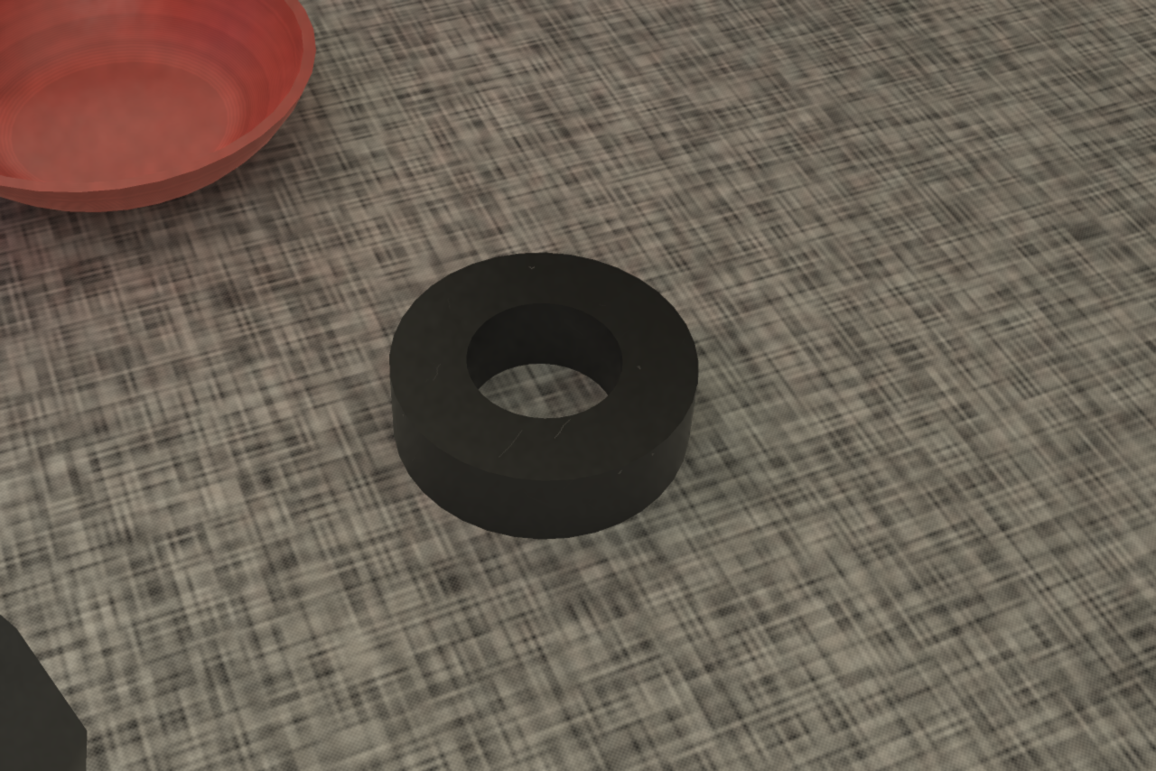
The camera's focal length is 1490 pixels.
Prompt: Is it the spot at pixel (247, 91) or the spot at pixel (476, 280) that's closer to the camera?
Response: the spot at pixel (476, 280)

Prompt: Is the bowl @ (142, 95) out past 90 centimeters from the camera? (Y/N)
Response: N

Prompt: From this vantage point, how far off is the spot at pixel (967, 222)?
Response: 36.8 centimeters

Prompt: which is nearer, the spot at pixel (34, 0) or the spot at pixel (254, 759)
Response: the spot at pixel (254, 759)

